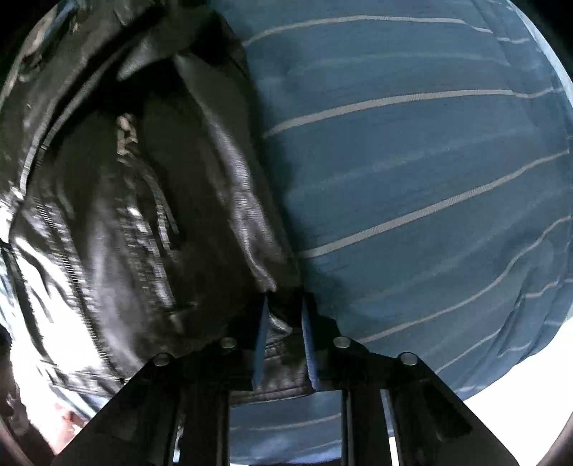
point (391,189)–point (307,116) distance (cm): 6.0
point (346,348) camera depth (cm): 7.0
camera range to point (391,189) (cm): 11.0
